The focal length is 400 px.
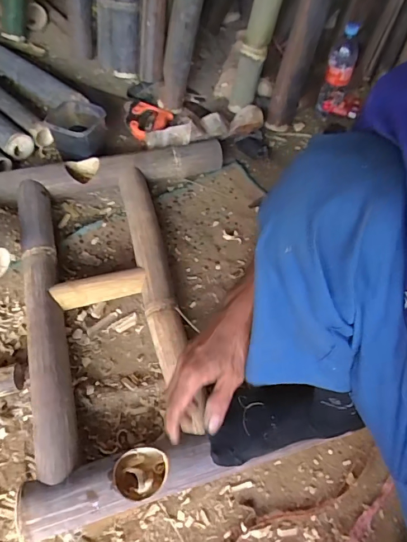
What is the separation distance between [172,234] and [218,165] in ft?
0.741

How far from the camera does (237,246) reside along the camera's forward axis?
0.865 metres

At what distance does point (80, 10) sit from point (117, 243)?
67.9 cm

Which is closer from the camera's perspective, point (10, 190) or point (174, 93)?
point (10, 190)

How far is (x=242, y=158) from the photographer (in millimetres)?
1018

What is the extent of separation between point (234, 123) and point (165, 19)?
0.375 meters

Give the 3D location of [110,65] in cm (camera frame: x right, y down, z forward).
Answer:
(-27.1, -59.8, 115.9)

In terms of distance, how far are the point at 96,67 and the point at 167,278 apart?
782 millimetres

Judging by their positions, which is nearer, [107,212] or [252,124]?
[107,212]

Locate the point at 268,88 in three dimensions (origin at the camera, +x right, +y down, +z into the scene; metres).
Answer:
(0.176, -0.498, 1.083)

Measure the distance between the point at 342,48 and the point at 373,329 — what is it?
0.906 meters

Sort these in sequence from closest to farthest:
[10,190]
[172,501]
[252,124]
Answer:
[172,501], [10,190], [252,124]

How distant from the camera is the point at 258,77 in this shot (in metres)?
1.101

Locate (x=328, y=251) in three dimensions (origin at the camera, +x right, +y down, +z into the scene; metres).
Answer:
(0.087, -0.014, 0.279)

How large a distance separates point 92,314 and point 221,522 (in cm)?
40.9

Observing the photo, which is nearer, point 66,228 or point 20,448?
point 20,448

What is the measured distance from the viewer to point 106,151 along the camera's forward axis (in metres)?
0.959

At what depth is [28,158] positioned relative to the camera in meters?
0.978

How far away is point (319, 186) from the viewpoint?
0.269 meters

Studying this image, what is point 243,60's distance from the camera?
3.431 ft

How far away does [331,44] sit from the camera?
124.3 cm

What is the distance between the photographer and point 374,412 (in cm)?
42.7

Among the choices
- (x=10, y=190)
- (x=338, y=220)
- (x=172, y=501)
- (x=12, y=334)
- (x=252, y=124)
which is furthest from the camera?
(x=252, y=124)
